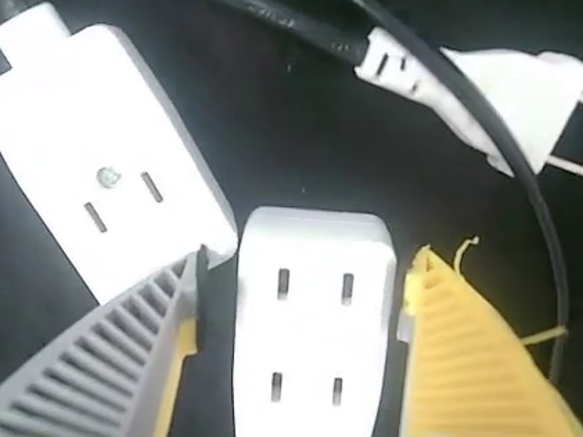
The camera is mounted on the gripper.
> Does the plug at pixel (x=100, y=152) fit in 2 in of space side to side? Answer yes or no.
yes
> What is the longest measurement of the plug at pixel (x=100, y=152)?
2.1 in
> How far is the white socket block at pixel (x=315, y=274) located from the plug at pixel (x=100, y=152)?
1.8 in
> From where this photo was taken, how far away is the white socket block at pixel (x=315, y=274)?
4.6 in
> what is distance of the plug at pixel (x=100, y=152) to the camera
4.6 in
